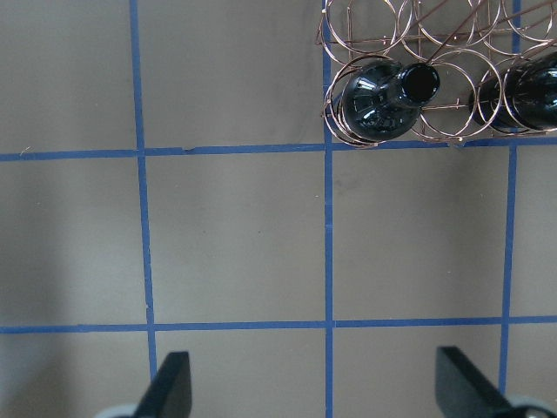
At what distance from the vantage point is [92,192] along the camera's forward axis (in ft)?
1.752

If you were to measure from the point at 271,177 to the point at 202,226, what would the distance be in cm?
11.3

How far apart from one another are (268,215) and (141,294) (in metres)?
0.206

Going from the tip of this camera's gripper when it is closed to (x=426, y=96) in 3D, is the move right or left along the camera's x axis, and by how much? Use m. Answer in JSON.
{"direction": "right", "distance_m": 0.083}

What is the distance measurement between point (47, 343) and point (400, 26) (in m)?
0.637

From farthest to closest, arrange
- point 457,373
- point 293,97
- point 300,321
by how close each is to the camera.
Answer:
point 300,321 > point 293,97 > point 457,373

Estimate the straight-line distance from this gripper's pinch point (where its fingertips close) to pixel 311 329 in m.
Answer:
0.408

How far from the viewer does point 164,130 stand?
52.3 cm

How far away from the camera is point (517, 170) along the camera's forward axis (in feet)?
1.711

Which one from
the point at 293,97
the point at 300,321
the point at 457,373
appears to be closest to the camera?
the point at 457,373

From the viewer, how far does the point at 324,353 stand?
1.821 feet

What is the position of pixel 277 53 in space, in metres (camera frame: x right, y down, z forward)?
(-0.008, -0.194, 0.510)

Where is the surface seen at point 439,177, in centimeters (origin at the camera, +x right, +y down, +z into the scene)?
(20.4, -3.8, 52.5)

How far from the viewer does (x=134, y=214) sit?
1.761 ft

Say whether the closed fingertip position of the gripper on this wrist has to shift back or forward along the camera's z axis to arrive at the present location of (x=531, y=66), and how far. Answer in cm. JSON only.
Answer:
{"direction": "forward", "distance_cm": 22.6}

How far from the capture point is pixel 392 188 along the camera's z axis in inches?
20.76

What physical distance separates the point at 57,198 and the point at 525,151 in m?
0.617

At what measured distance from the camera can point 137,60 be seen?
1.684ft

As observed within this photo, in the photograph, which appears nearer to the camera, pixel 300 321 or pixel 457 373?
pixel 457 373

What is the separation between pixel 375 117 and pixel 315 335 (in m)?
0.330

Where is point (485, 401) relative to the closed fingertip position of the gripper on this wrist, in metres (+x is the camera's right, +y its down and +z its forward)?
(0.045, -0.006, -0.049)

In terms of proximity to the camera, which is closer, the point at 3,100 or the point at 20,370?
the point at 3,100

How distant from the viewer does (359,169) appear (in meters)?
0.525

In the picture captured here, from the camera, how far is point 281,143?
0.523 meters

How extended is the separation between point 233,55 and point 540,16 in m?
0.387

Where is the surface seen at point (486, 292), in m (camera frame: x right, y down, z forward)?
(0.274, 0.116, 0.541)
